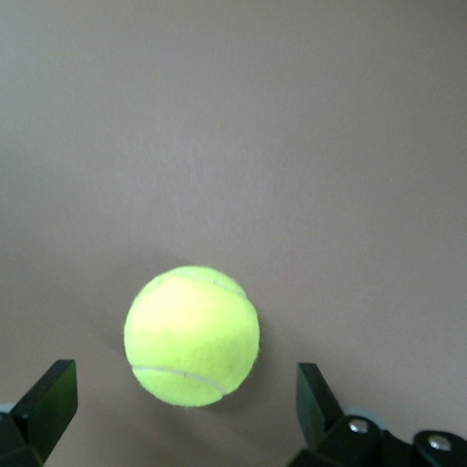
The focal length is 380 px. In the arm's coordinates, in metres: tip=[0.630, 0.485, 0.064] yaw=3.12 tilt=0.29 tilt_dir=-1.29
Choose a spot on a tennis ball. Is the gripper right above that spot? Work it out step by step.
Tennis ball: at (191, 330)
Spot straight below the gripper: (194, 365)
Error right in the picture ≈ 0.000 m
Error up in the picture ≈ 0.016 m
Picture right, in the arm's axes = (cos(yaw), sin(yaw)) = (cos(3.12), sin(3.12)) = (-1.000, 0.022)
Picture up, in the arm's axes = (-sin(yaw), cos(yaw)) = (-0.022, -1.000)
Move = error right · picture right + error up · picture up = 0.000 · (-1.000, 0.022) + 0.016 · (-0.022, -1.000) = (0.000, -0.016) m
New position = tip + move = (0.630, 0.485) + (0.000, -0.016) = (0.630, 0.469) m
Distance to move = √(0.000² + (-0.016)²) = 0.016 m
Lined up (within 0.02 m)? 0.016 < 0.02, so yes
